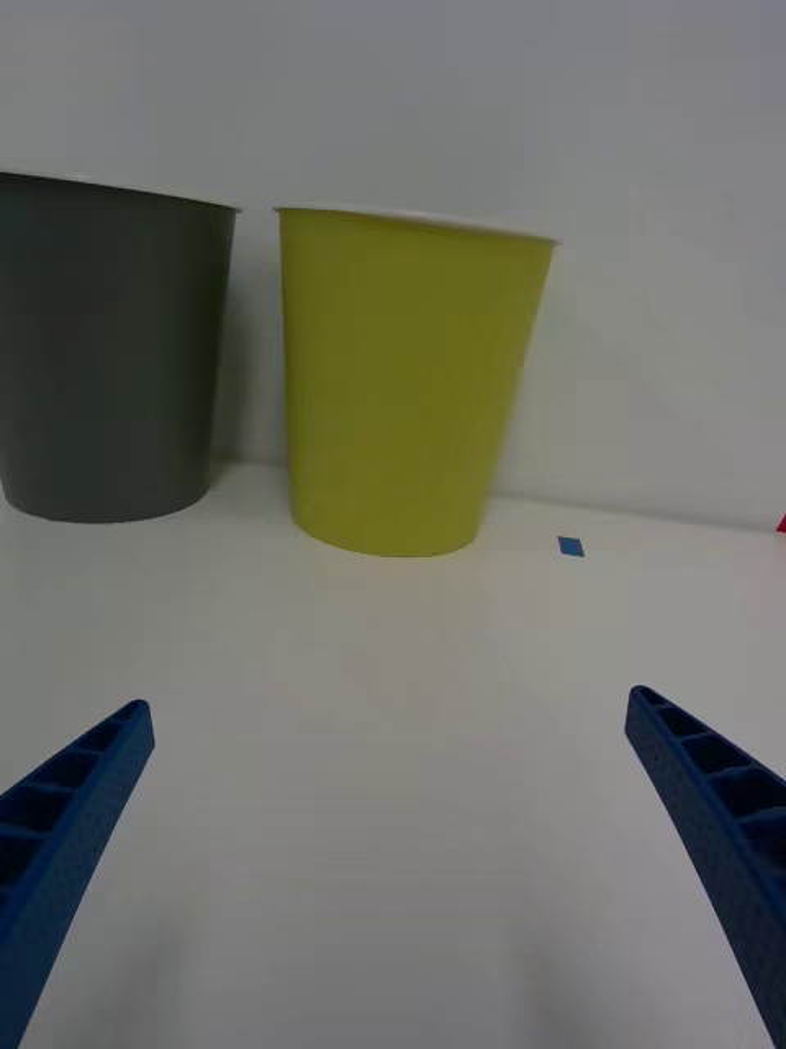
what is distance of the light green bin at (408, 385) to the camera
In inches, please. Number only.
16.6
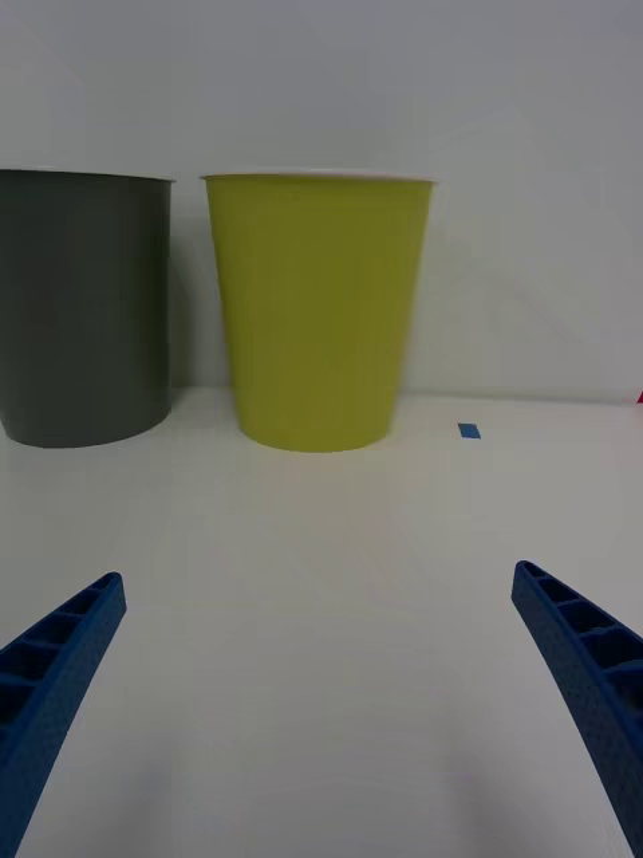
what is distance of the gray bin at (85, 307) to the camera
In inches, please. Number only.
16.7
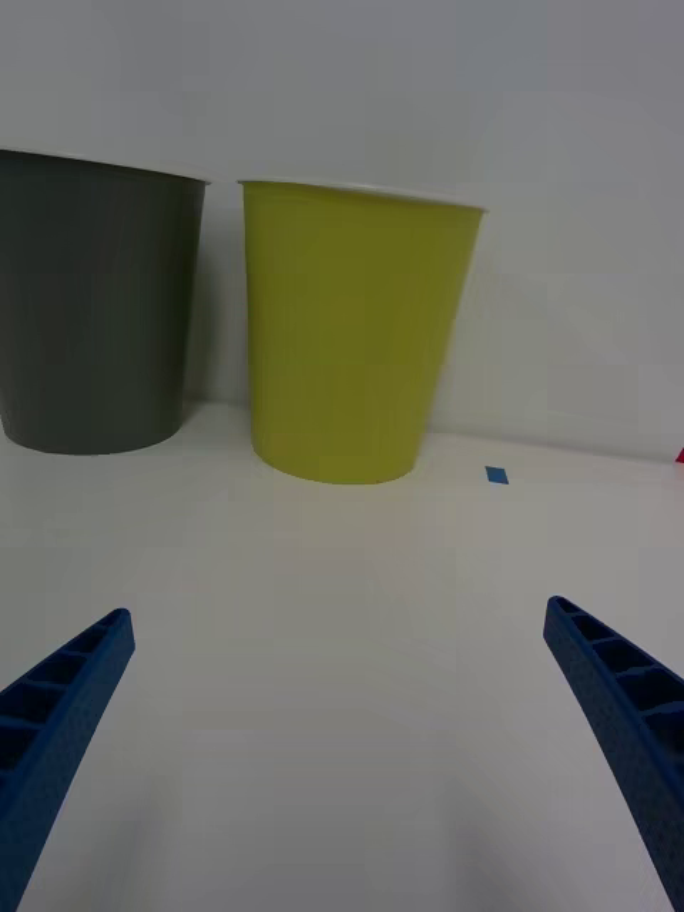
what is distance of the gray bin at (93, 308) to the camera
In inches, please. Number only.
16.6
